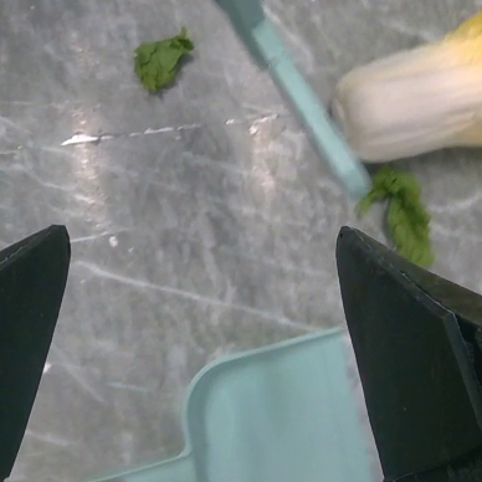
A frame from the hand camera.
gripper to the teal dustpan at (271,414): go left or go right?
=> Right.
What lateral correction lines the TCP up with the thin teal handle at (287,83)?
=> Right by 3.3 cm.
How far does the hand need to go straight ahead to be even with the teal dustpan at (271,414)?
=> 1.7 cm.
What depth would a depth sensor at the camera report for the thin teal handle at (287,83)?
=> 20.0 cm.
